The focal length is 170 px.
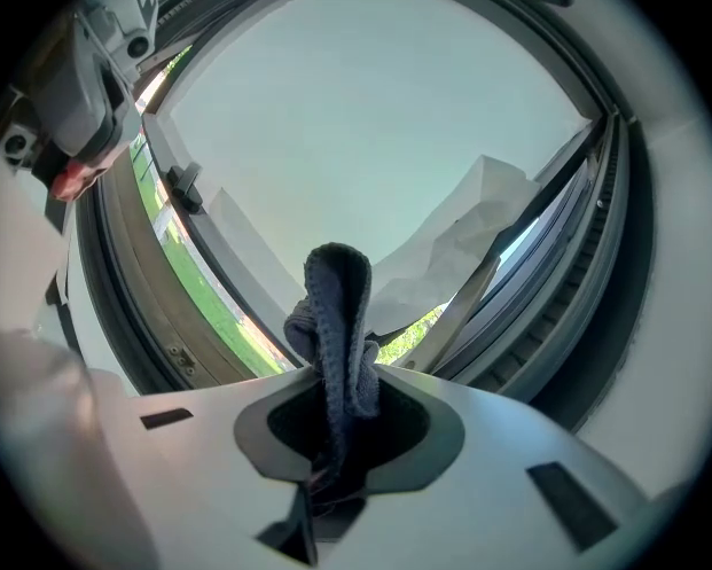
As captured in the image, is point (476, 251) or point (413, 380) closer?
point (413, 380)

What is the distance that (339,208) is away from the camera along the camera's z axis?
21.9 centimetres

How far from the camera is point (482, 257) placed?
15.1 centimetres

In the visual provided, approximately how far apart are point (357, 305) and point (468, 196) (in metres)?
0.200

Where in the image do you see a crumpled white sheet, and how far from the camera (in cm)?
(467, 228), 15.2 cm

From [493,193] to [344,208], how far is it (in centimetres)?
18.4

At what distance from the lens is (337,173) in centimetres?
20.8

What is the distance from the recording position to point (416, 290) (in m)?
0.153

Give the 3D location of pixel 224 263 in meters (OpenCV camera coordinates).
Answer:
(-0.196, -0.032, 0.221)

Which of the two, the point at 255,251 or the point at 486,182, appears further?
the point at 255,251

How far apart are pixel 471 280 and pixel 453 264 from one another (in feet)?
0.085

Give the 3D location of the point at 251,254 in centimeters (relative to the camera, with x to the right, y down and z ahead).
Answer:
(-16.7, -4.9, 25.0)

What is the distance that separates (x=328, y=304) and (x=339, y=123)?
26.1cm

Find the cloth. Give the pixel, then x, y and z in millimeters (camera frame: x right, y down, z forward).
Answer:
[335, 325], at (-9, 18, 75)

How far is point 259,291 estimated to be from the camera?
0.252 meters

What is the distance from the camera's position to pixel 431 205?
202mm

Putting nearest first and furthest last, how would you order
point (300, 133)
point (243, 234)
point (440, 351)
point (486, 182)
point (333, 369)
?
1. point (333, 369)
2. point (440, 351)
3. point (486, 182)
4. point (300, 133)
5. point (243, 234)

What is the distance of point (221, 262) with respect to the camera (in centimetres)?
21.8

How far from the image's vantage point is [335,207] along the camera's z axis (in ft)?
0.721
